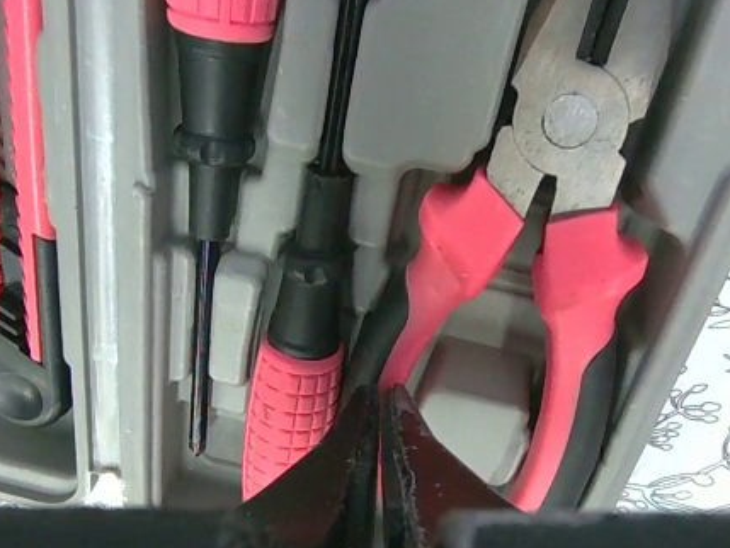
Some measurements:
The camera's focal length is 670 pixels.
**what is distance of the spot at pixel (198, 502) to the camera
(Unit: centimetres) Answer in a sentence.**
As far as I can tell, the spot at pixel (198, 502) is 19 centimetres from the camera.

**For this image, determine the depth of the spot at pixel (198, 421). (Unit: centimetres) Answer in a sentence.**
From the lens, the spot at pixel (198, 421) is about 17 centimetres away.

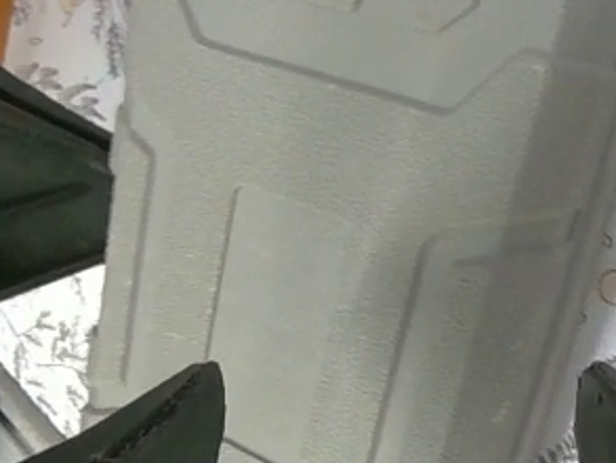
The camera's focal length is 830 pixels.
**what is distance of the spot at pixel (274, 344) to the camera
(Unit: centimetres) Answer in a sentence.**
As far as I can tell, the spot at pixel (274, 344) is 20 centimetres from the camera.

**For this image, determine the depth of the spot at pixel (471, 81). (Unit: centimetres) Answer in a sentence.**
From the lens, the spot at pixel (471, 81) is about 16 centimetres away.

